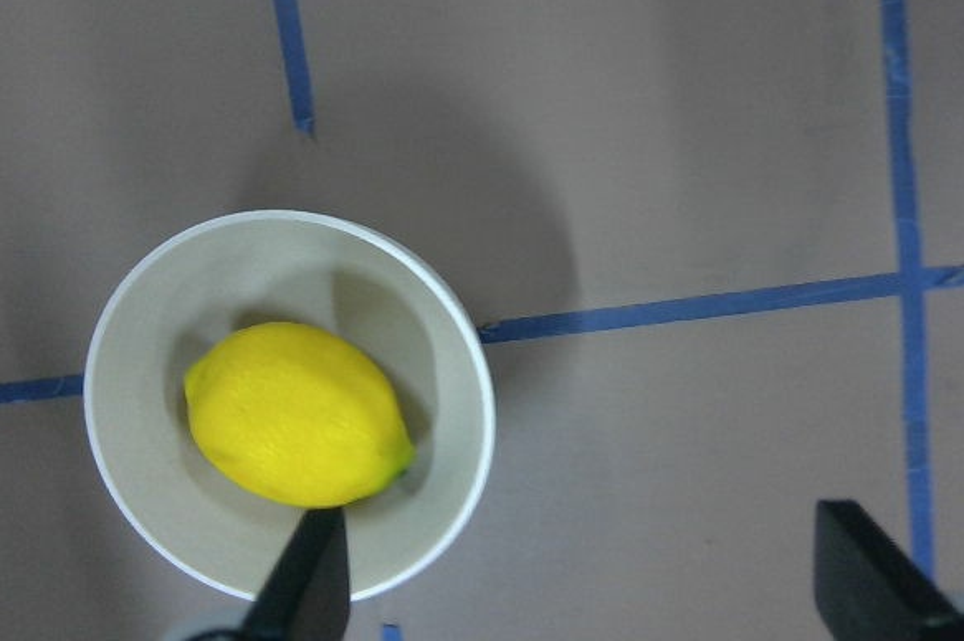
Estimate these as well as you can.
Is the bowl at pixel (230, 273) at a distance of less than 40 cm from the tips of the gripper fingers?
Yes.
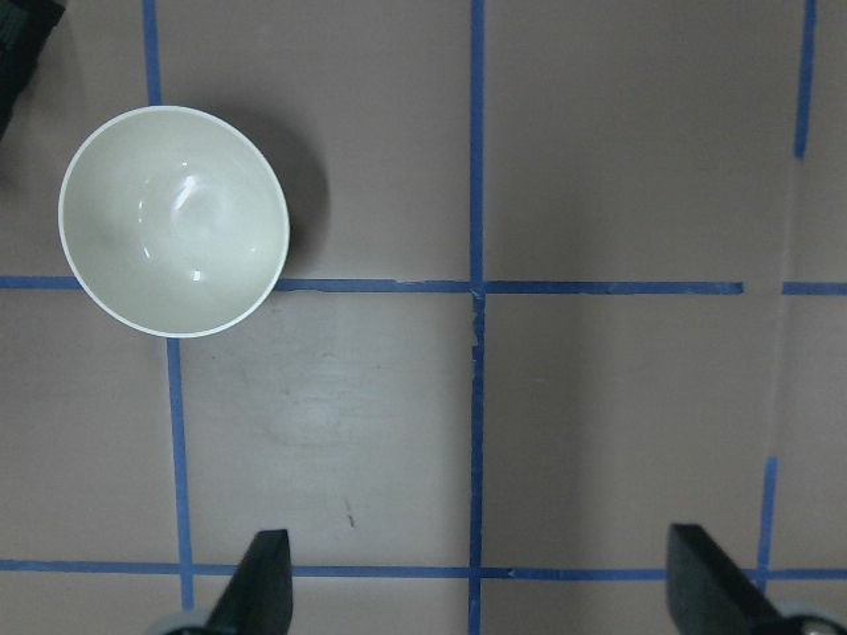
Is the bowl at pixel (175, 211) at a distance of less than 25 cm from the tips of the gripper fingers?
No.
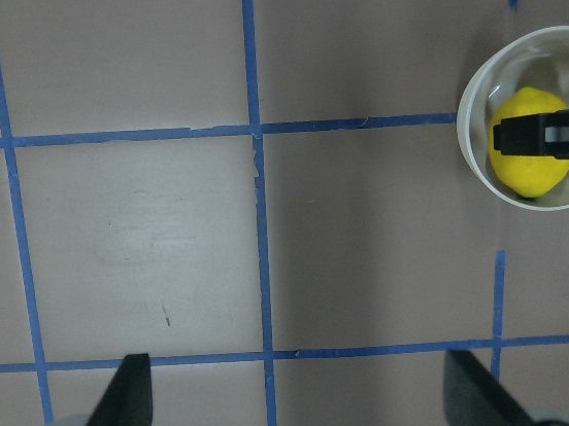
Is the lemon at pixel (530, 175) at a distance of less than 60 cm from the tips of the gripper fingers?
Yes.
